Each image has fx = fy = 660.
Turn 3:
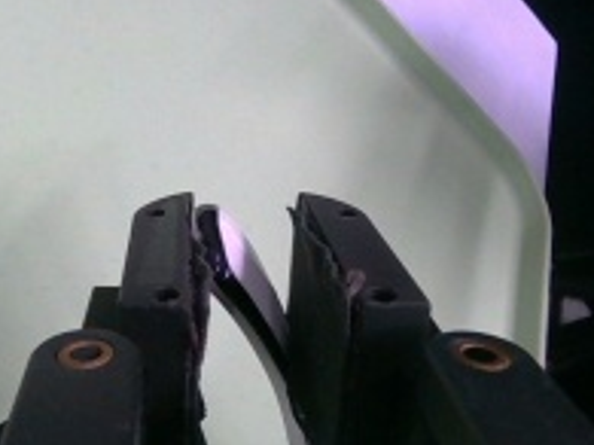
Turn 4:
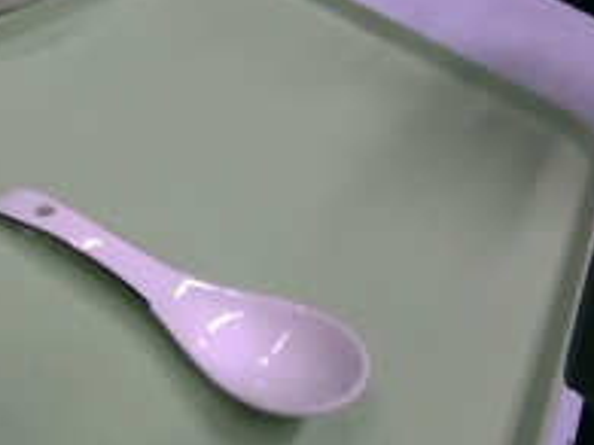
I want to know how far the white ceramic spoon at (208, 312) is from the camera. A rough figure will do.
205 mm
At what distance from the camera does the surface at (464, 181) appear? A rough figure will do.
328 mm
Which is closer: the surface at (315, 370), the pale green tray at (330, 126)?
the surface at (315, 370)
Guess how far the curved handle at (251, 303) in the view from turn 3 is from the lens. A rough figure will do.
99 mm
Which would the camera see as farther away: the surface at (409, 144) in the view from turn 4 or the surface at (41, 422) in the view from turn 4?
the surface at (409, 144) in the view from turn 4
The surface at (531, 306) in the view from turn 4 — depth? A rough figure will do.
280 mm
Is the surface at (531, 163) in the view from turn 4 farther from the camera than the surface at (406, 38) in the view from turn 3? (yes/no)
yes
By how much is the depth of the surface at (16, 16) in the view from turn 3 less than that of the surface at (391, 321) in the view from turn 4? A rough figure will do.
76 mm
